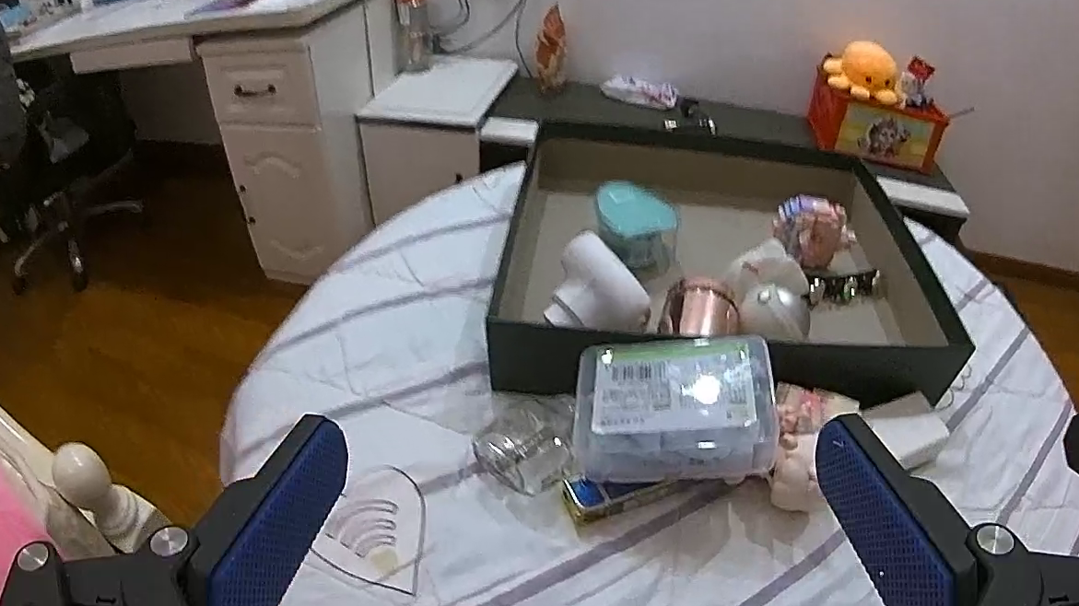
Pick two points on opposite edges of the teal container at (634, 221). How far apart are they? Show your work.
True size ≈ 7.7 cm
Edge pixels: (601, 184), (674, 262)
Size in pixels = √((674 - 601)² + (262 - 184)²) = 107 px
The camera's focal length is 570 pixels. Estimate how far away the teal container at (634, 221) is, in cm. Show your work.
Distance from the camera = focal length × true size / size in pixels = 570 × 7.7 / 107 = 41.0 cm
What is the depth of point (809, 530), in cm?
24.0
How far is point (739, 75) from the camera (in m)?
1.408
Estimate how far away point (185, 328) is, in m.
1.198
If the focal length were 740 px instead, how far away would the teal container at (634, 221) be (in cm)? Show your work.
Distance from the camera = focal length × true size / size in pixels = 740 × 7.7 / 107 = 53.3 cm
